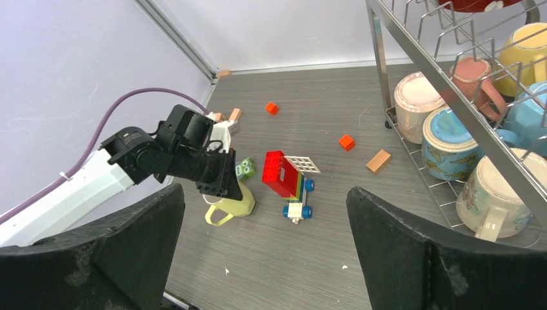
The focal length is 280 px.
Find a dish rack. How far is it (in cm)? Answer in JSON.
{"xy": [390, 14], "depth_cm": 30.1}
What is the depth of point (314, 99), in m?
0.778
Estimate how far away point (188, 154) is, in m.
0.482
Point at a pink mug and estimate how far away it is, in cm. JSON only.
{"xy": [471, 70], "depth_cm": 45.2}
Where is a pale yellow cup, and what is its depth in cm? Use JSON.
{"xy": [527, 51], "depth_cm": 42.8}
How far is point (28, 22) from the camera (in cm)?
61.9
